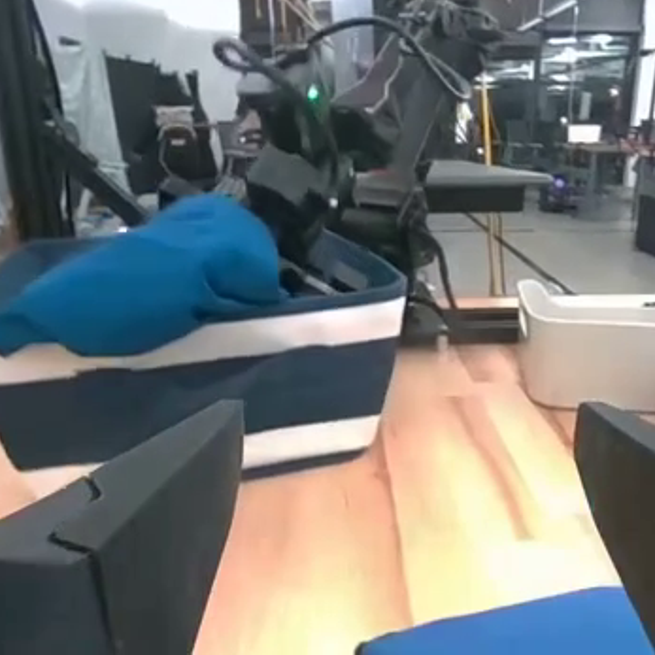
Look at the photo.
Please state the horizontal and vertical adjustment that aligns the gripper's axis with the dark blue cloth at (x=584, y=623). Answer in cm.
Right by 7.1 centimeters and down by 12.9 centimeters
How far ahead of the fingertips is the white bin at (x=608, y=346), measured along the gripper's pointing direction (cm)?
Approx. 36.5 centimeters
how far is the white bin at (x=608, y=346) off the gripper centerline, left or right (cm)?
Right by 19.0 centimeters
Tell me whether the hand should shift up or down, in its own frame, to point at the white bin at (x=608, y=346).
Down
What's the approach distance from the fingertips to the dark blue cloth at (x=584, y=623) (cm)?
Approx. 7.5 centimeters
